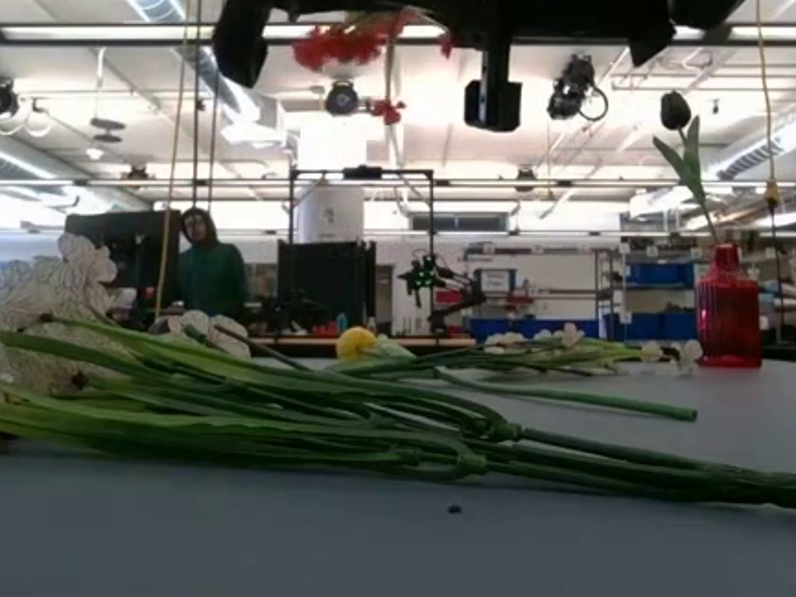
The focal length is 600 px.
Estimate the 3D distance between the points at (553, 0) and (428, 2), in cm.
8.5
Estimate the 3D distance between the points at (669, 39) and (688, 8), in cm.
3.1
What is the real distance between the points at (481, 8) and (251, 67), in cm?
15.0
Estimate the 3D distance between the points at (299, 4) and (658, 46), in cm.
25.6
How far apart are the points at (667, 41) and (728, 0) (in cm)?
4.7
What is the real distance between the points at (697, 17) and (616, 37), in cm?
6.0
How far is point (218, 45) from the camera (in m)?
0.361
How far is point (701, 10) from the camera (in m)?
0.431
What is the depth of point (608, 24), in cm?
42.5
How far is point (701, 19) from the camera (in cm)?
44.2
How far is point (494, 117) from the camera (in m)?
0.407
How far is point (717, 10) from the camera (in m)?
0.429
